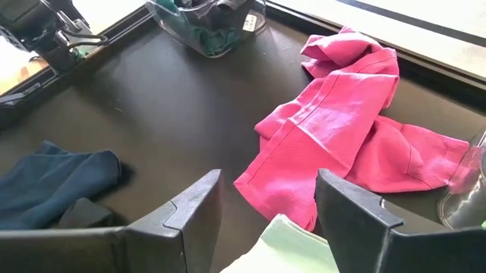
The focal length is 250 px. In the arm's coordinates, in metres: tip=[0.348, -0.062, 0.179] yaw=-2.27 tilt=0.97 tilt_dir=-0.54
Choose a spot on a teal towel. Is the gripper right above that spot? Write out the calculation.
Teal towel: pixel (198, 33)
Spot straight below the gripper: (296, 245)
Gap right in the image ≈ -0.130 m
Gap up in the image ≈ 0.349 m
Image right, in the arm's axes = (cos(yaw), sin(yaw)) = (cos(-2.27), sin(-2.27)) = (-0.644, -0.765)
Image up, in the arm's axes = (-sin(yaw), cos(yaw)) = (0.765, -0.644)
Move = gap right × image right + gap up × image up = -0.130 × (-0.644, -0.765) + 0.349 × (0.765, -0.644) = (0.351, -0.125) m
Goal = tip + move = (0.348, -0.062) + (0.351, -0.125) = (0.699, -0.187) m
Length of the move = √(0.351² + (-0.125)²) = 0.373 m
Lined up (within 0.02 m)? 0.373 ≥ 0.02, so no
